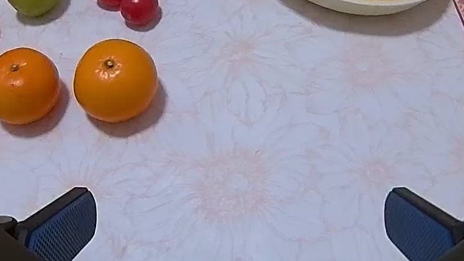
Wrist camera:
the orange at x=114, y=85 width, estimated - 58 millimeters.
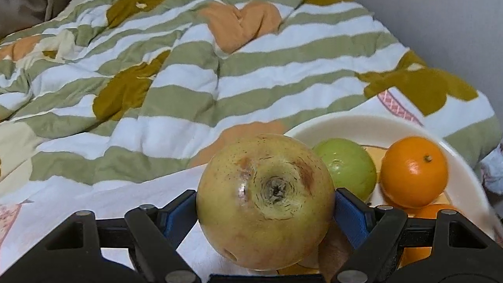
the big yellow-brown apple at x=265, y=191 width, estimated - 64 millimeters.
